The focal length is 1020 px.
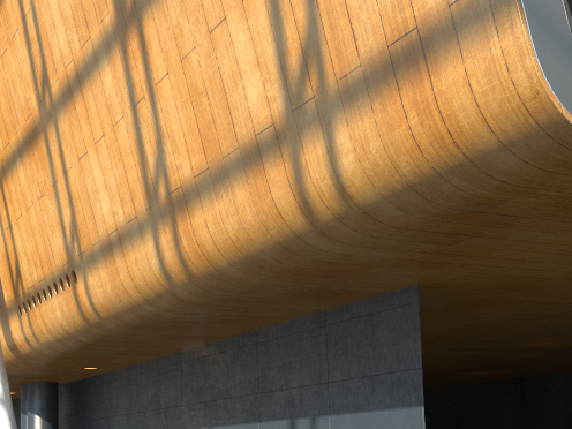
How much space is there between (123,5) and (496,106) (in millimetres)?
4612

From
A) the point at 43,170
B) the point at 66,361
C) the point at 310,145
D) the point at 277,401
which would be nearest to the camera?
the point at 310,145

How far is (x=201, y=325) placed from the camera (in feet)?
36.3

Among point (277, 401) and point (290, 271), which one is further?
point (277, 401)

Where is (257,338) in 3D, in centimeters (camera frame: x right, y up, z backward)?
(-32, -141, -1150)

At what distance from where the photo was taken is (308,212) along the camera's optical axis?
22.9 ft

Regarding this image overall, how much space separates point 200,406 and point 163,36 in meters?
5.92

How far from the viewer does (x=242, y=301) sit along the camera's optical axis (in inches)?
372

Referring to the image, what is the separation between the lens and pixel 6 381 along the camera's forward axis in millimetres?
14325

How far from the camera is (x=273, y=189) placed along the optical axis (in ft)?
23.7

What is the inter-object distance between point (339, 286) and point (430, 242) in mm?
1820

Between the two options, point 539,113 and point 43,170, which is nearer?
point 539,113

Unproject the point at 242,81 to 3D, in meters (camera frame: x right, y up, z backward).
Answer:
(-0.30, 0.92, -7.34)

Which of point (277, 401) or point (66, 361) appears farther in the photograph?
point (66, 361)

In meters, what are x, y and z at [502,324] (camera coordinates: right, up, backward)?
(2.51, -1.27, -11.71)

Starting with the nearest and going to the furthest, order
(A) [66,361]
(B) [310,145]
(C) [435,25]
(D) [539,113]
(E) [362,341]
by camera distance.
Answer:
(D) [539,113]
(C) [435,25]
(B) [310,145]
(E) [362,341]
(A) [66,361]

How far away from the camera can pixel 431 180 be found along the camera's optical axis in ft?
19.3

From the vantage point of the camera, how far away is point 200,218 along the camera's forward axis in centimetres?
833

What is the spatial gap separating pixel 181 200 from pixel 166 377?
596cm

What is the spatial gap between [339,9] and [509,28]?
145 cm

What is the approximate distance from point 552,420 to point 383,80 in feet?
58.5

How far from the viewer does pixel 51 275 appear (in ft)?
40.0

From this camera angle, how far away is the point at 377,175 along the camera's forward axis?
619 cm
